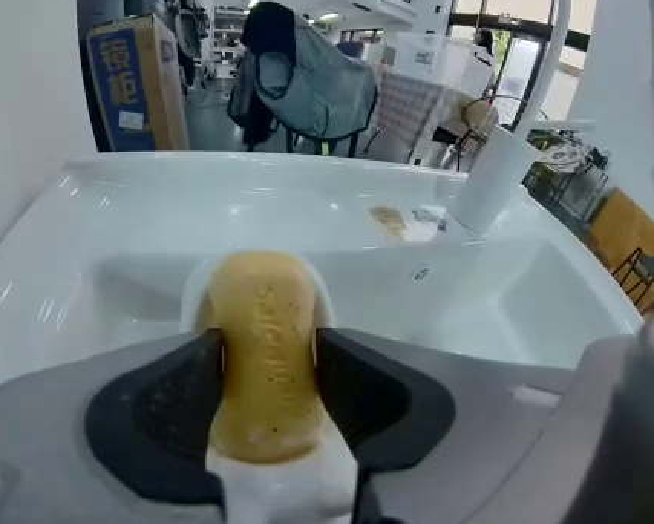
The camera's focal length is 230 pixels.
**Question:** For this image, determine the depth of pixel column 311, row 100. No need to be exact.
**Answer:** 685mm.

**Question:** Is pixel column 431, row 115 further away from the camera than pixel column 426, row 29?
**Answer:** No.

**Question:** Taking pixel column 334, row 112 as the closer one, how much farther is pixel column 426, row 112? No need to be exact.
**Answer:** 428mm.

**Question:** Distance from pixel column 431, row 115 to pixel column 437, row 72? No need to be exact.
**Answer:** 338mm.

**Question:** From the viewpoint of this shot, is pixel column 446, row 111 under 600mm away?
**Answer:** No.

